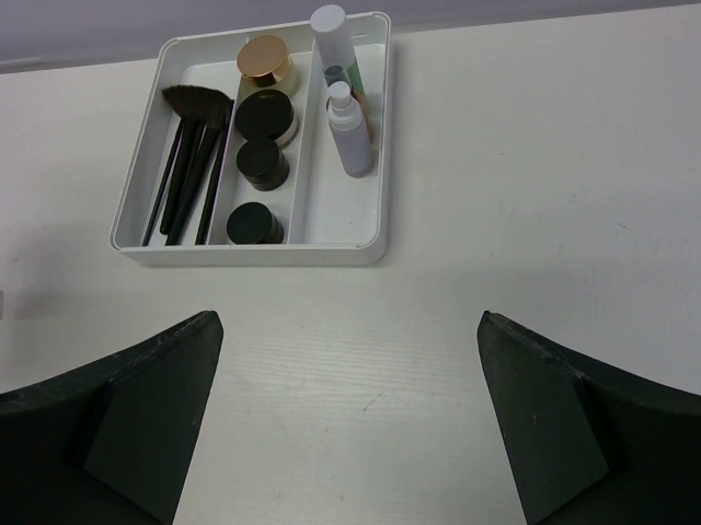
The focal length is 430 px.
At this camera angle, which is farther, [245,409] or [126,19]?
[126,19]

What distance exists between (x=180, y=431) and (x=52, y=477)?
4.9cm

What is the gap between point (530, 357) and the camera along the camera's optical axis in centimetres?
10.4

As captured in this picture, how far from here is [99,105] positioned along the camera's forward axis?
547 mm

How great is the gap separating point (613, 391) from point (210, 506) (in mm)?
366

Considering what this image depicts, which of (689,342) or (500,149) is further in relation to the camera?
(500,149)

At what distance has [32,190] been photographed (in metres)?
0.52

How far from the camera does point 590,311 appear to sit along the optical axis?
34.4 centimetres

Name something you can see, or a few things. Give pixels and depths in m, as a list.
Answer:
- white tray (253, 255): 0.394 m
- white bottle (351, 131): 0.362 m
- white table (548, 164): 0.394 m
- gold-lidded jar (264, 60): 0.449 m

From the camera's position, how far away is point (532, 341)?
109 mm

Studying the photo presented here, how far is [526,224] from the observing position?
14.94 inches

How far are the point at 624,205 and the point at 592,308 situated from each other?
99mm

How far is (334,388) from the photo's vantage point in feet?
1.20

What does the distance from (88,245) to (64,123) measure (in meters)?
0.20

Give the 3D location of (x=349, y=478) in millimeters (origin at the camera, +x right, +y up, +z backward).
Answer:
(3, -172, -338)

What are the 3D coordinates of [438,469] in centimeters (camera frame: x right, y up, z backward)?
(7.0, -16.0, -32.8)

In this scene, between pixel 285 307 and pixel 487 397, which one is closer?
pixel 487 397

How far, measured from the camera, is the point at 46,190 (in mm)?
515
